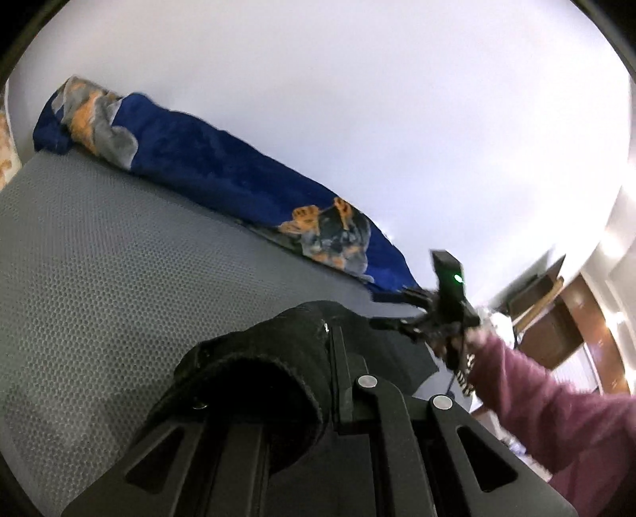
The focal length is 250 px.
Please report the distance between the lens and the spot at column 354, row 211. Give it in m. 0.453 metres.
closer one? the spot at column 384, row 190 / the spot at column 331, row 70 The spot at column 331, row 70.
How far back from the lens is the white wall near column 358, row 99, in m? 0.340 metres.
Which is the more faraway one, the spot at column 373, row 132 or the spot at column 437, row 233? The spot at column 437, row 233.
